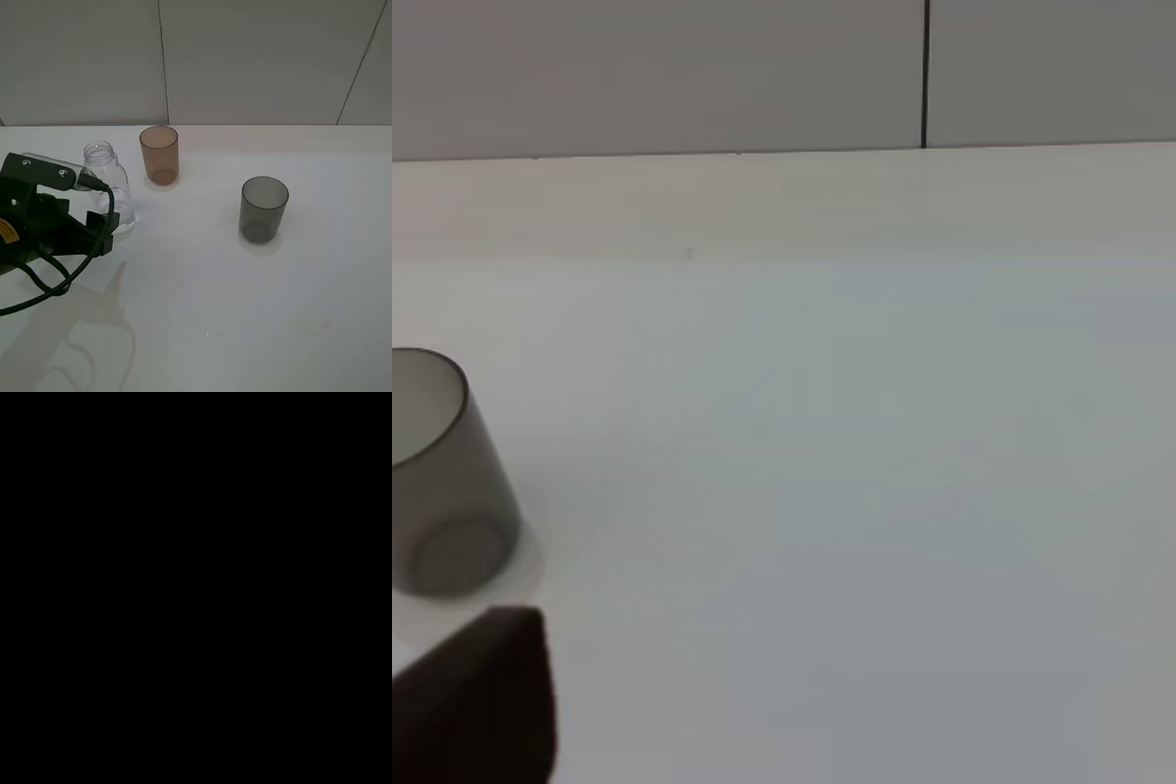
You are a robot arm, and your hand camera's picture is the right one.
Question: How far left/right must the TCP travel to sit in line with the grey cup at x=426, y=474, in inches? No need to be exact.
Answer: left by 7 in

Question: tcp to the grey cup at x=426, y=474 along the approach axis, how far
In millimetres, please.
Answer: 206 mm

